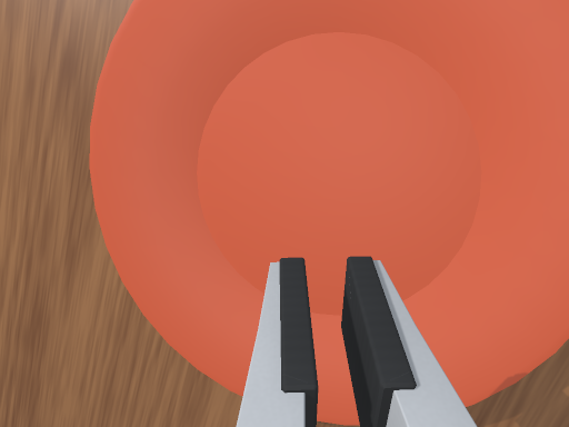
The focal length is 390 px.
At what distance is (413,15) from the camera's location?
13.7 centimetres

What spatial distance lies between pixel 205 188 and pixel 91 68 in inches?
3.01

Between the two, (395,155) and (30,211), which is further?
(30,211)

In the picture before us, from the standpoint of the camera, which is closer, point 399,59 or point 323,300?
point 399,59

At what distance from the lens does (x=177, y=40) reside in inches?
6.06

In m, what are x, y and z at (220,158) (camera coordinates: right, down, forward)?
(-0.028, -0.024, 0.169)

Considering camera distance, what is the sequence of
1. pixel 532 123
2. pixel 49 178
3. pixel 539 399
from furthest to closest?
pixel 49 178 > pixel 539 399 > pixel 532 123

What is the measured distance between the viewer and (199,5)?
5.83 inches

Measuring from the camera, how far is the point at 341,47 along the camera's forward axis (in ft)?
0.486

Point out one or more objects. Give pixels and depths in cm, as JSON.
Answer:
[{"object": "plate", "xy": [340, 175], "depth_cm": 15.9}]

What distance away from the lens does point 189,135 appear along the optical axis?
16.8cm

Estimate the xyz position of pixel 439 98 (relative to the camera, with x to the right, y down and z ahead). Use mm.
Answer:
(57, -42, 144)

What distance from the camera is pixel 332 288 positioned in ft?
0.557

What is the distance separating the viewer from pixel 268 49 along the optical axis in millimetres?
154

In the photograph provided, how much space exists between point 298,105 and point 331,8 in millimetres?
36

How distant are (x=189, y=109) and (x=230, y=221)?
0.051 metres

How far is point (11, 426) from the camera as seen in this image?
24.5cm

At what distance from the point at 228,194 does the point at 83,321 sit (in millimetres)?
115
